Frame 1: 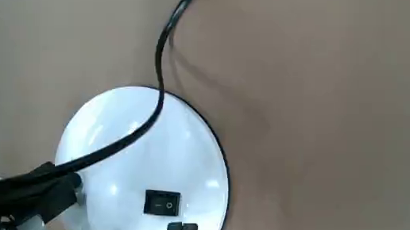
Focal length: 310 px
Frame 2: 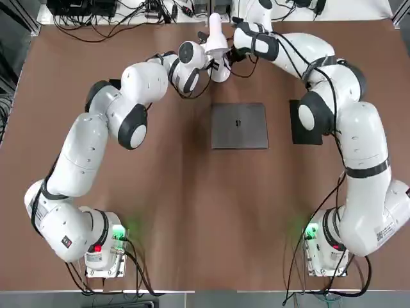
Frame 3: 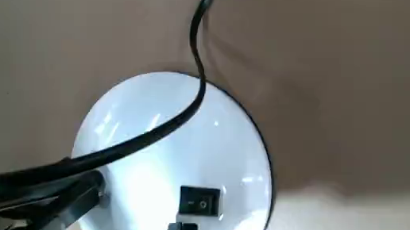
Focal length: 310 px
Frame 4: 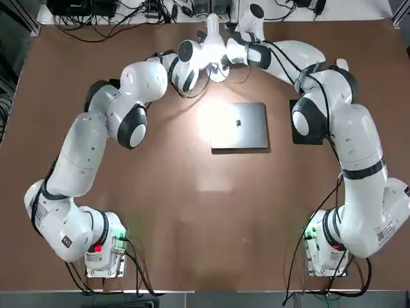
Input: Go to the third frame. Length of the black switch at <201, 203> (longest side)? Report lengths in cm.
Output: 2.4
